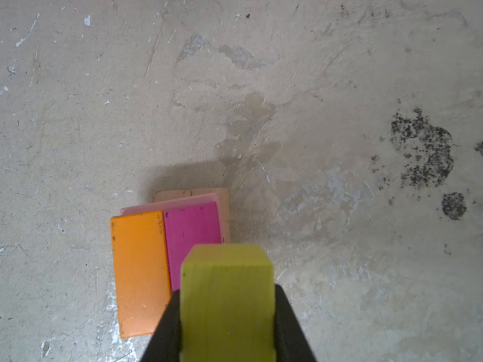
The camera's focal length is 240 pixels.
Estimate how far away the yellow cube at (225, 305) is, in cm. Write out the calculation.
True size ≈ 2.9 cm
Edges: (180, 305), (275, 306)
Size in pixels = √((275 − 180)² + (306 − 305)²) = 95 px
Depth = focal length × true size ÷ size in pixels = 240 × 2.9 ÷ 95 = 7.3 cm
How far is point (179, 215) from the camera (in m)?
0.130
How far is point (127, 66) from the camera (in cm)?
18.6
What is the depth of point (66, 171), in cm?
17.5
